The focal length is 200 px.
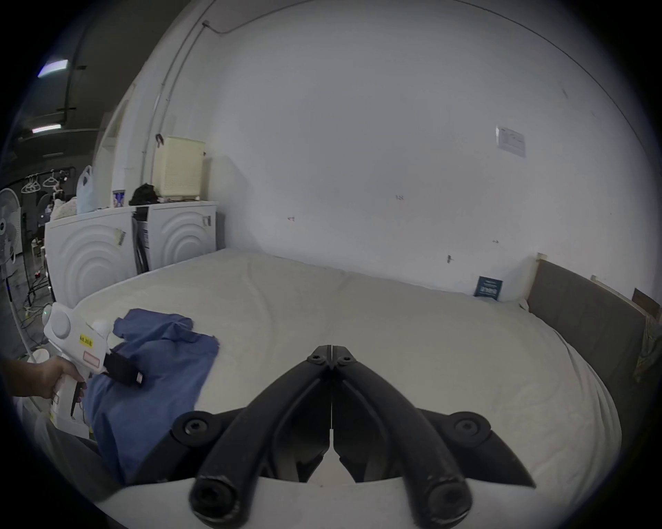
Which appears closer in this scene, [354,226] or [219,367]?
[219,367]

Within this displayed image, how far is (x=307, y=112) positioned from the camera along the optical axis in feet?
3.336

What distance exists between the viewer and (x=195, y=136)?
1340 mm

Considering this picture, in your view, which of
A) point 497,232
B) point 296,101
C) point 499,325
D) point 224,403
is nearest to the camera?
point 224,403

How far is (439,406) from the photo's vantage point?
296 mm

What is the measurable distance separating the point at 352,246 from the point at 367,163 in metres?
0.489

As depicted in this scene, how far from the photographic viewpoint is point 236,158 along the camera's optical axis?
4.125 feet

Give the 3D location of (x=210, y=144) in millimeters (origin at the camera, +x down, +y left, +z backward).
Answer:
(-1065, 1061, -1306)

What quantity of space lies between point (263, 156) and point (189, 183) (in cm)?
62.5

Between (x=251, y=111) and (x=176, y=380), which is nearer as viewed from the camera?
(x=176, y=380)

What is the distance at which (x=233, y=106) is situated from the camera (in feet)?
3.803

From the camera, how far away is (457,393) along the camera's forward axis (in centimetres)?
32.2

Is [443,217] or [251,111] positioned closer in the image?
[443,217]

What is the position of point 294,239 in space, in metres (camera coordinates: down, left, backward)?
(-0.162, 0.234, -1.244)

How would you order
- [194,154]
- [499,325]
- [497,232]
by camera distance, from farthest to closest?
[194,154], [497,232], [499,325]

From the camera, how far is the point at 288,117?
1062 mm

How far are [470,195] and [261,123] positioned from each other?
1.449m

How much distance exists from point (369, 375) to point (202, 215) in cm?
145.1

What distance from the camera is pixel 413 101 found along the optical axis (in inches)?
31.83

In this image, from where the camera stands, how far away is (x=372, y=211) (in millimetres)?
1054

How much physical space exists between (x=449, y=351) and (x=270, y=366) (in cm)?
48.2

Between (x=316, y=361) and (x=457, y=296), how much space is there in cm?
104.9

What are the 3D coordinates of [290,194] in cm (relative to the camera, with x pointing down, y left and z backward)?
(-45.3, 26.1, -118.4)
